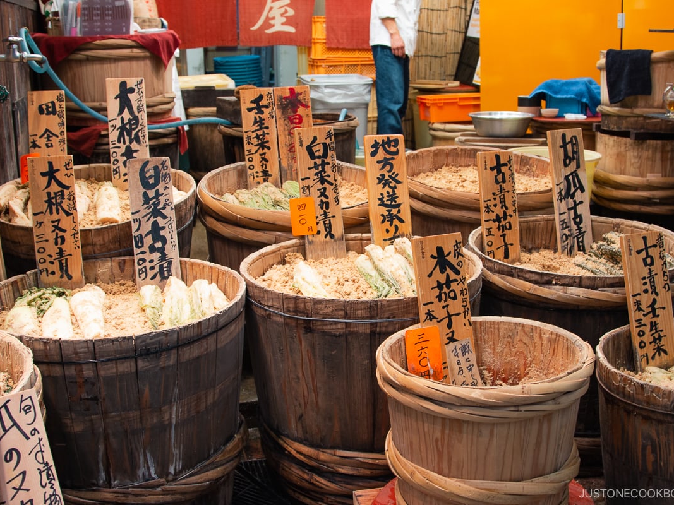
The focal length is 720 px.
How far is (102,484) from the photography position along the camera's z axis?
2658 mm

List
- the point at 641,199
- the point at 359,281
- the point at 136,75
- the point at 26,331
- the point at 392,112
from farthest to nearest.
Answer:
the point at 392,112 → the point at 641,199 → the point at 136,75 → the point at 359,281 → the point at 26,331

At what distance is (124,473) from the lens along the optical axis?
8.78ft

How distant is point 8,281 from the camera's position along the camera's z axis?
307cm

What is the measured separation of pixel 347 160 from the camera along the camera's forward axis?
5621 millimetres

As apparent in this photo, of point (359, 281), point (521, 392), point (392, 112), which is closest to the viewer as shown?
point (521, 392)

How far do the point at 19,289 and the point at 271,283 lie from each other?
1.08 m

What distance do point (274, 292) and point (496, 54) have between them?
23.4 feet

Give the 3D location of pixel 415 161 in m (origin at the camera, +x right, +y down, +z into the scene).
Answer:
(0.56, -0.65, 5.12)

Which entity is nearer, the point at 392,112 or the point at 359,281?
the point at 359,281

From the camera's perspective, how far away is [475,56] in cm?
1086

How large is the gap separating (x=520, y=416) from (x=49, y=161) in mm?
2203

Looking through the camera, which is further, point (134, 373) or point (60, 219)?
point (60, 219)

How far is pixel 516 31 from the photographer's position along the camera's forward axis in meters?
9.02

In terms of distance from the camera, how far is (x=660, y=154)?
6218 mm

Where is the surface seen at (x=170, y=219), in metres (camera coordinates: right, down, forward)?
(-0.75, -0.15, 3.26)

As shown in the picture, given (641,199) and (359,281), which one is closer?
(359,281)

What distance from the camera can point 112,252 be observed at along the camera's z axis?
3489 mm

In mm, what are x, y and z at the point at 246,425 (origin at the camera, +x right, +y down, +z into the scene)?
(-409, 778, 3242)

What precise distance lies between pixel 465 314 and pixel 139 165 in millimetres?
1536

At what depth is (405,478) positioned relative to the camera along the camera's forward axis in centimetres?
245

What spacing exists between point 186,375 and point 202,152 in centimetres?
437

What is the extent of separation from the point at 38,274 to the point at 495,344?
6.49ft
